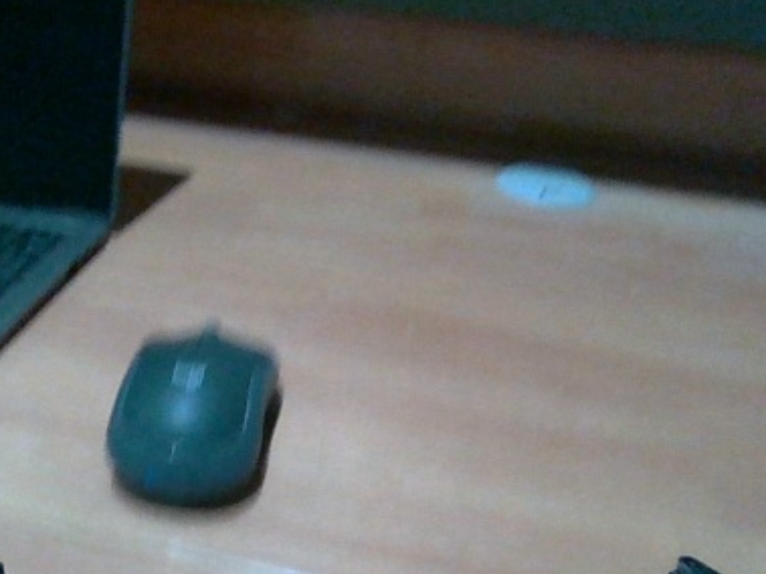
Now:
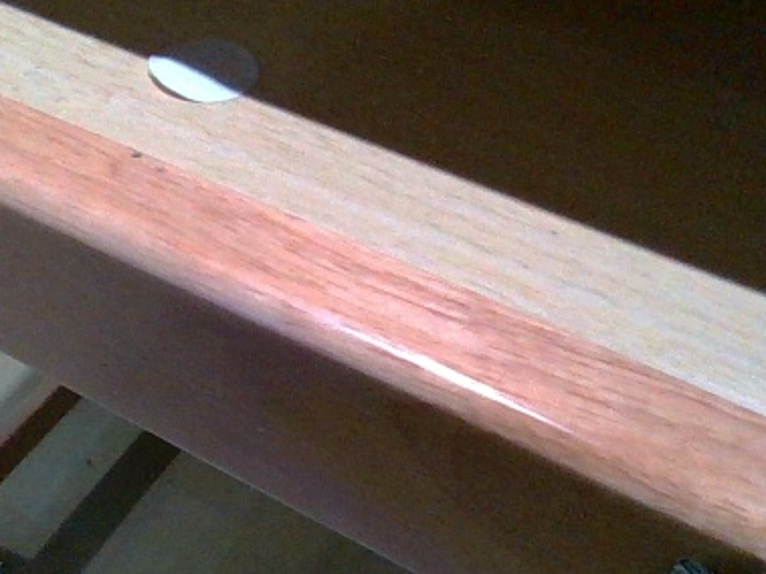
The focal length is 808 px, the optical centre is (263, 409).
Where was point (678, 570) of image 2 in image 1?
on the gripper
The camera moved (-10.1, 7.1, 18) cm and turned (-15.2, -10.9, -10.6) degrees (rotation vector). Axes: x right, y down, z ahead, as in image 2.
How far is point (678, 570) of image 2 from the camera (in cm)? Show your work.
Same point in image 1: it moves with the camera, so can't triangulate
Depth by eye: about 9.8 cm
